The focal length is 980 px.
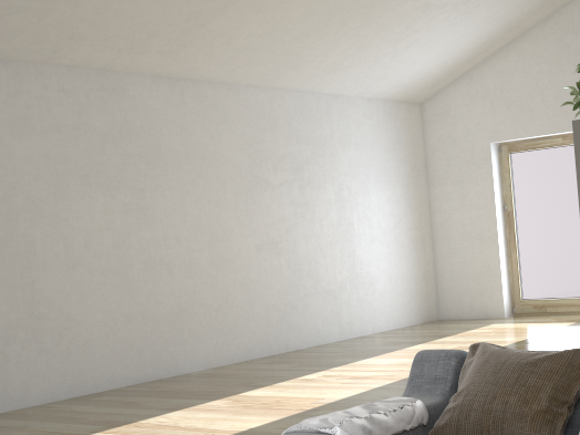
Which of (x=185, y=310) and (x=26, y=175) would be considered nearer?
(x=26, y=175)

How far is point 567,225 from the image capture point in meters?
11.3

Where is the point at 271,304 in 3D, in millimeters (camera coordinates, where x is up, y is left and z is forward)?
(-900, 178, 10271)

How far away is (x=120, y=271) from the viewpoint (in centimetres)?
898

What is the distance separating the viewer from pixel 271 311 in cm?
1026

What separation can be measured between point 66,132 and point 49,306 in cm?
146

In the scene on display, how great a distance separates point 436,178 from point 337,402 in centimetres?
601

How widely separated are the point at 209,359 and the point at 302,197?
212cm

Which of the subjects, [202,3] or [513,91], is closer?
[202,3]

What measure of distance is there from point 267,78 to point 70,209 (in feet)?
8.62

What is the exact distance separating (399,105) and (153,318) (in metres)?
4.51

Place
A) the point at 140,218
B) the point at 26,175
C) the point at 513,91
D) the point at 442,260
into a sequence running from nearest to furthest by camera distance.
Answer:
the point at 26,175, the point at 140,218, the point at 513,91, the point at 442,260

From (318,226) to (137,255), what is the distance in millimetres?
2408

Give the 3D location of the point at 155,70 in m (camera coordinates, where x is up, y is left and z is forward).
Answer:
(1.34, 1.19, 9.35)

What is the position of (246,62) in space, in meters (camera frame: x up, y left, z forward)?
(1.50, 0.41, 9.79)

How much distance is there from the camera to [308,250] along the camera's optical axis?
10734 mm

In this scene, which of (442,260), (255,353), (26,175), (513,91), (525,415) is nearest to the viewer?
(525,415)

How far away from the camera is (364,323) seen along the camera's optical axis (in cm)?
1132

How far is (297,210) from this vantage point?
35.0ft

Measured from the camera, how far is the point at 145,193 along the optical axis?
9246 mm

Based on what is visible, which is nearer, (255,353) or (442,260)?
(255,353)

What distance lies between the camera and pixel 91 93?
29.3 feet

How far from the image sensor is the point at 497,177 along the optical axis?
11.8m
